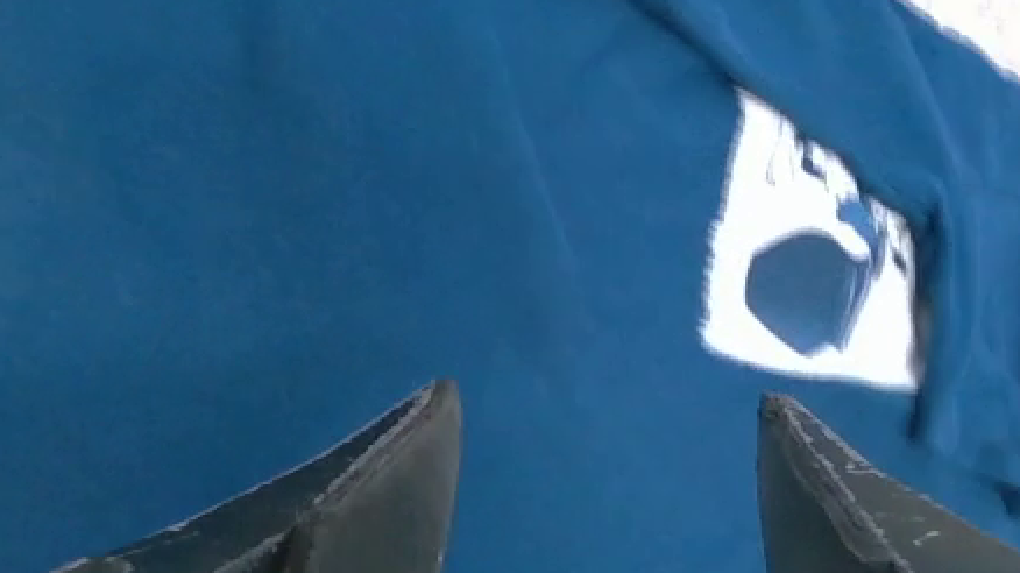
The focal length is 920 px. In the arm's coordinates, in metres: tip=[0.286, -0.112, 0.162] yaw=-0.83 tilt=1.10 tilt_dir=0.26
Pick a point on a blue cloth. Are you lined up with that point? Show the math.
Blue cloth: pixel (399, 61)
Going straight down, the gripper lands at: (276, 372)
Gap right in the image ≈ 0.034 m
Gap up in the image ≈ 0.096 m
Image right, in the arm's axes = (cos(yaw), sin(yaw)) = (cos(-0.83), sin(-0.83)) = (0.675, -0.738)
Image up, in the arm's axes = (-sin(yaw), cos(yaw)) = (0.738, 0.675)
Move = gap right × image right + gap up × image up = 0.034 × (0.675, -0.738) + 0.096 × (0.738, 0.675) = (0.094, 0.040) m
Goal = tip + move = (0.286, -0.112) + (0.094, 0.040) = (0.380, -0.072) m
Distance to move = √(0.094² + 0.040²) = 0.102 m
Lined up (within 0.02 m)? 0.102 ≥ 0.02, so no
